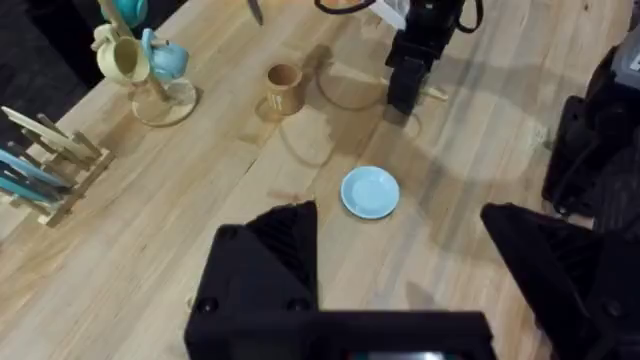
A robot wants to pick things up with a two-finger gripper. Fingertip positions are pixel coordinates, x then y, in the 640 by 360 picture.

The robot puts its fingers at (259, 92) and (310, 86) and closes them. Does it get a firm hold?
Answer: Yes

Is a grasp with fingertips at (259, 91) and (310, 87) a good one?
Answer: Yes

